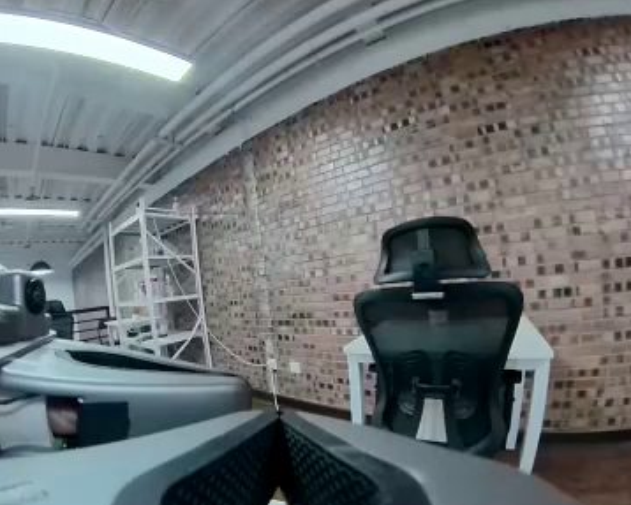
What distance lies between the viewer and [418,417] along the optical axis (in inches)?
30.84

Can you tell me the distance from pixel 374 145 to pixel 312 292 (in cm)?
109.9

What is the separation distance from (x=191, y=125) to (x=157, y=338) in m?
1.980

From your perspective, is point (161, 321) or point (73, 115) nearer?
point (73, 115)

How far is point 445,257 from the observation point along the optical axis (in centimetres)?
73.8

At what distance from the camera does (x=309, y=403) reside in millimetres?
1920

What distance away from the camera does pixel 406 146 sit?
5.209 ft

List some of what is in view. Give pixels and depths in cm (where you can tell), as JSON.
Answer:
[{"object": "chair", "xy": [439, 340], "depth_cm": 79.2}, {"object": "desk", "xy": [529, 347]}]

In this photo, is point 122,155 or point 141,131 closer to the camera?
point 141,131

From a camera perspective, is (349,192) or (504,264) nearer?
(504,264)

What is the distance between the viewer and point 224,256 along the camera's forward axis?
2432 mm

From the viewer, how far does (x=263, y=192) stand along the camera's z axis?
7.173 ft

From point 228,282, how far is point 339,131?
1.623 meters

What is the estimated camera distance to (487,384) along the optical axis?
73.9cm

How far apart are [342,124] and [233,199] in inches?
46.41

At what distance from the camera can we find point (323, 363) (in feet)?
6.147

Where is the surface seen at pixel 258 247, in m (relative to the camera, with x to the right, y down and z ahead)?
(-0.481, -0.048, 2.208)

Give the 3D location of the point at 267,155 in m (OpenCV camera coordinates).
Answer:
(-0.395, -0.824, 2.173)
